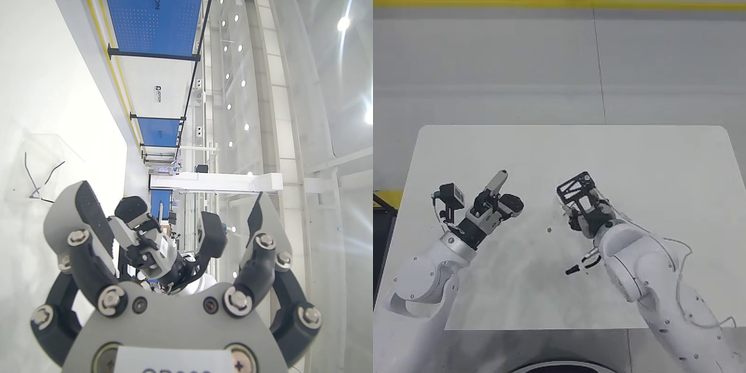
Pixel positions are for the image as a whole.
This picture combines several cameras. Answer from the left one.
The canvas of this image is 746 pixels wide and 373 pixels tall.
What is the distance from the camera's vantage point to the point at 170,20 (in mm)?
1628

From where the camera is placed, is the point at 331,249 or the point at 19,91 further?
the point at 331,249

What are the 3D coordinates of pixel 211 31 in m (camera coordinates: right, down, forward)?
(0.951, -5.774, 6.044)

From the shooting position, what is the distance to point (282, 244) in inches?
3.48

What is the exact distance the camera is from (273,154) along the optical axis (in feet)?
15.30

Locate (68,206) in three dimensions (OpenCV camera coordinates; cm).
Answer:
(-5.9, 1.0, 8.0)

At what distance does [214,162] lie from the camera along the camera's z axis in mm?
5960

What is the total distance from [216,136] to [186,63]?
3.92 meters

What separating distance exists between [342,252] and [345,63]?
3.72 m

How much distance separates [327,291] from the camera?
11.480 feet

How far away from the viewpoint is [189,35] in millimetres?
1770

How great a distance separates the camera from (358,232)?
119.98 inches

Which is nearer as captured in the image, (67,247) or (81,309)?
(67,247)

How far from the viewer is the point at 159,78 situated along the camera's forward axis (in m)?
2.36

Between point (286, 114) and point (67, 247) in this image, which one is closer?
point (67, 247)

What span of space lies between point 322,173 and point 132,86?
427.1 cm

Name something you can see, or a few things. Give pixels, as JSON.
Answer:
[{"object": "zip ties", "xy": [33, 182]}, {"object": "faint clear sheet", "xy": [52, 149]}]

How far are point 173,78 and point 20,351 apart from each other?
9.178 feet
